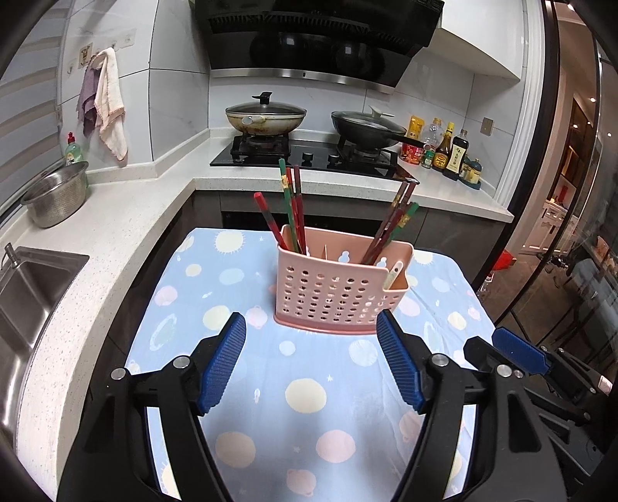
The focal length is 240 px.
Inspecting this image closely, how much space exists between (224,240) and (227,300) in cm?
15.7

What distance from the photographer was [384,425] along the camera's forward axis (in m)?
0.24

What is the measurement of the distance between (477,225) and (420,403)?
1.03 meters

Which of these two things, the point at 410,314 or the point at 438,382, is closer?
the point at 438,382

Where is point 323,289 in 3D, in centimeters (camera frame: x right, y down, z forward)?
(1.7, 5.0, 30.2)

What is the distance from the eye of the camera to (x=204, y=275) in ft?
1.35

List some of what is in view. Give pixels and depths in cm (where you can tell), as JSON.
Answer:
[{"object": "blue spotted cloth", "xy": [238, 309]}, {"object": "white counter", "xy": [127, 216], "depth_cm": 43.5}, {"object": "steel colander", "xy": [56, 197]}, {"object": "pale spoon handle", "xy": [391, 273]}, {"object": "sink", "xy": [27, 293]}, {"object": "pink perforated utensil holder", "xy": [340, 289], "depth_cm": 29.7}]

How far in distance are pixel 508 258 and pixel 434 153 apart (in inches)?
33.42

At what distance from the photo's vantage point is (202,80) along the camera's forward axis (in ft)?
2.62

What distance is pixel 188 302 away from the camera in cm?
35.6

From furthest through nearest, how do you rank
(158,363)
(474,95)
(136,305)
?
(474,95) > (136,305) > (158,363)

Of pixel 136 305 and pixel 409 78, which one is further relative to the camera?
pixel 409 78

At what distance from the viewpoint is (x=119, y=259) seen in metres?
0.33

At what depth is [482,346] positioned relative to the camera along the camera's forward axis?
111mm

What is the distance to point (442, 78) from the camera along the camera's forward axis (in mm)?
907

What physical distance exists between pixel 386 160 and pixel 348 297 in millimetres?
791

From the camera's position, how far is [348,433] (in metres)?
0.23

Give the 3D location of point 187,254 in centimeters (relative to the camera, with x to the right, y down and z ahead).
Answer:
(-25.2, 0.9, 44.6)
